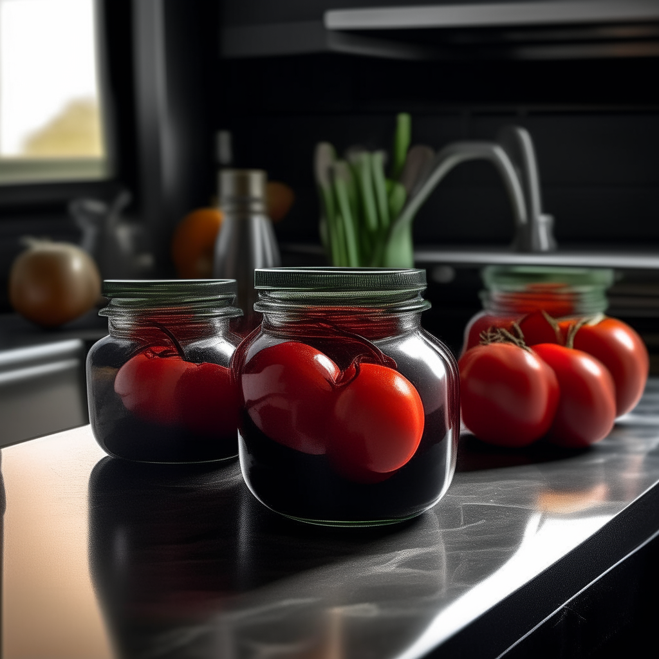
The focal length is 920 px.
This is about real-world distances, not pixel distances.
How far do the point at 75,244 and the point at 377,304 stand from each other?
5.76ft

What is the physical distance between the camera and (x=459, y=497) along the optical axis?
0.69m

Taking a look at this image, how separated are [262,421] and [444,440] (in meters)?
0.12

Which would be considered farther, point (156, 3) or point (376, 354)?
point (156, 3)

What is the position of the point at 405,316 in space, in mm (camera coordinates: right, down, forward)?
(52, -9, 626)

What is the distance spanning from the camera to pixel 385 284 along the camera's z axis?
0.59 m

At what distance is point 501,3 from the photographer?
2.00 meters

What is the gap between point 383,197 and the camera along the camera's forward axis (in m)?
1.86

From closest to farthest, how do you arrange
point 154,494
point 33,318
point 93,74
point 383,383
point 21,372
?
point 383,383, point 154,494, point 21,372, point 33,318, point 93,74

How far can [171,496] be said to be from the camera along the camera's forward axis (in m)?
0.68

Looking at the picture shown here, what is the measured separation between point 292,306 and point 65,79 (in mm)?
1818

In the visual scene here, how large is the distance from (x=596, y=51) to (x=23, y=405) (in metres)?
1.53

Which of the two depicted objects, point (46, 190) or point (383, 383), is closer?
point (383, 383)

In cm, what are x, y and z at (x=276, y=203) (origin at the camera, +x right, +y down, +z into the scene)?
(-14, -34, 250)

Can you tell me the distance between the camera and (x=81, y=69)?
2236 mm

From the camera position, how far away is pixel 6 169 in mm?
2092

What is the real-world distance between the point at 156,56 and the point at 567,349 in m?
1.78

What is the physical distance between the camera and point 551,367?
32.5 inches

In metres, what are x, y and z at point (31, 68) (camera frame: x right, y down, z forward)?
(-0.70, -0.61, 2.16)

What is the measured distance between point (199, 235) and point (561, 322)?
1.39 metres

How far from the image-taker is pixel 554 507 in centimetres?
67

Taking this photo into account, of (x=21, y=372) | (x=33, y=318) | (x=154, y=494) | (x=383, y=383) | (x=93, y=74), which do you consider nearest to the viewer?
(x=383, y=383)

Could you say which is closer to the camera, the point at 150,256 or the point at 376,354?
the point at 376,354
